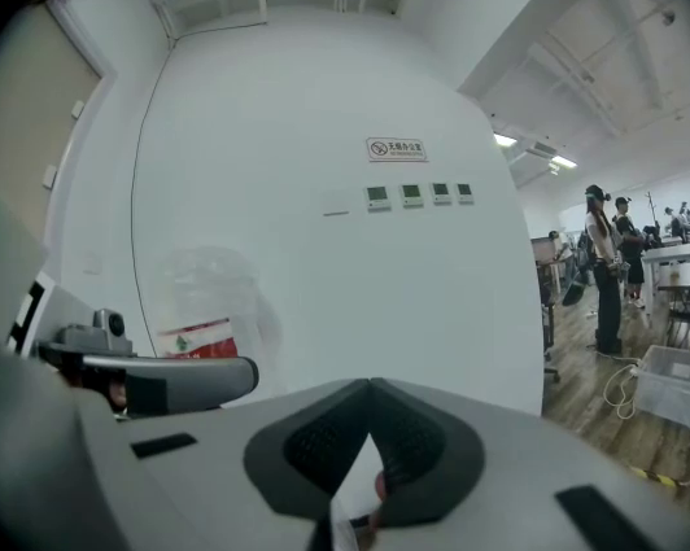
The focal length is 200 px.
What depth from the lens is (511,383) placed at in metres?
0.666

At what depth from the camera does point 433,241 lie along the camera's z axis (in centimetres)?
67.2

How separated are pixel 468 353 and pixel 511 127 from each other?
12.625ft

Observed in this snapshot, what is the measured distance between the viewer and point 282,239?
61.4cm

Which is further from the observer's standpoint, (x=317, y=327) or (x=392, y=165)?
(x=392, y=165)

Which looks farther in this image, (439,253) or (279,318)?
(439,253)

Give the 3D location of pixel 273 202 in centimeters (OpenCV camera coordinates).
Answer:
(-24.1, -24.1, 62.0)

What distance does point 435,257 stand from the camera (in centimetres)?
66.7

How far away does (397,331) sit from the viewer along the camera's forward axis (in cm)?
62.8

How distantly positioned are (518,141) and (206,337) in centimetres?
453.7

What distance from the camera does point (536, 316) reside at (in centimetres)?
71.2

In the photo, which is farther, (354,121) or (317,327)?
(354,121)

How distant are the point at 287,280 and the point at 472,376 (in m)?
0.809

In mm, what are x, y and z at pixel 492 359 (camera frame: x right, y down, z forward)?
(629, 364, 661)

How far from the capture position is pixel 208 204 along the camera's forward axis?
59.2cm

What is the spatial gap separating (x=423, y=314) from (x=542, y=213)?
17.761 ft

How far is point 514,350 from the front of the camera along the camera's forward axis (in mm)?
679

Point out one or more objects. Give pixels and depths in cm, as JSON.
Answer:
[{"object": "bottle", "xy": [208, 323], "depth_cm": 35.5}]
